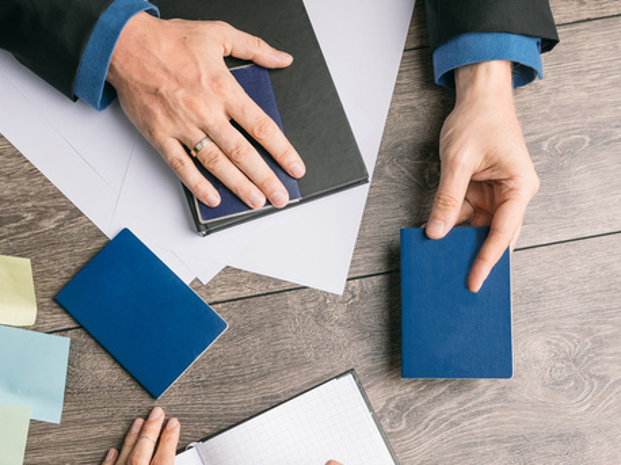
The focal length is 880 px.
What's the depth of the surface at (320, 330) in this frame in centimetres? Leave out the unit.
Answer: 76.3
I'd like to know the distance between the blue notebook cover at (141, 312) and the blue shirt cuff at (488, 52). Use centimetres. Leave out the unit.
Answer: 36.1
Between the surface at (246, 37) and the light blue sticky note at (23, 370), how far is it in centimetres? Leave out the unit.
Answer: 33.9
Give me the direct distance from the surface at (320, 330) to the surface at (524, 445). Use centimetres. Leave out the unit.
Answer: 20.0
